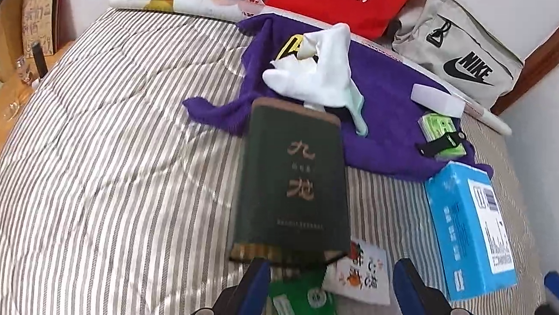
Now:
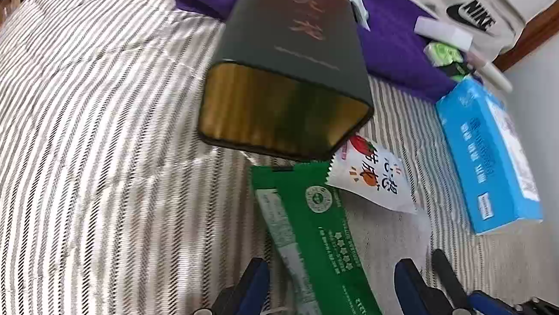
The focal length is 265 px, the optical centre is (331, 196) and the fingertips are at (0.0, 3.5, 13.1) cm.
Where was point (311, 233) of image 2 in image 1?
out of view
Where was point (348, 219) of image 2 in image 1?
[337, 310]
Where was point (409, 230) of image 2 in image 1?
out of view
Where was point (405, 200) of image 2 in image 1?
[383, 292]
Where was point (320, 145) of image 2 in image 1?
[318, 260]
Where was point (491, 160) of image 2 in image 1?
[466, 242]
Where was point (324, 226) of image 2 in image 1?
out of view
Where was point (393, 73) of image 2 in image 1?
[383, 170]
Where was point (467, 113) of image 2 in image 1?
[449, 197]
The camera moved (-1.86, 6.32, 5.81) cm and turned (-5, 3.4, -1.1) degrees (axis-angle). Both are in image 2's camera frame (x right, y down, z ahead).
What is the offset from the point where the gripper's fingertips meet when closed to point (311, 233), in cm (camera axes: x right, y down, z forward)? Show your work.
In image 1: out of view, so can't triangulate
Depth by eye ≈ 13.9 cm
Right of the camera = (x - centre x) × depth / focal length = (311 - 331) × 13.9 / 265 = -1.0 cm
Down from the camera = (y - centre y) × depth / focal length = (233 - 196) × 13.9 / 265 = 1.9 cm
Offset = (right, down, depth) - fingertips = (-1.0, 1.9, 13.9) - (0.0, 3.5, 13.1) = (-1.0, -1.6, 0.8) cm
Between the fingers? maybe
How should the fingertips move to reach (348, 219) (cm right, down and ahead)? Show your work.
In image 1: (337, 310)
Lens distortion: too large to triangulate
Depth by eye ≈ 16.3 cm
Right of the camera = (x - centre x) × depth / focal length = (348 - 331) × 16.3 / 265 = 1.0 cm
Down from the camera = (y - centre y) × depth / focal length = (219 - 196) × 16.3 / 265 = 1.4 cm
Offset = (right, down, depth) - fingertips = (1.0, 1.4, 16.3) - (0.0, 3.5, 13.1) = (1.0, -2.1, 3.2) cm
Between the fingers? no
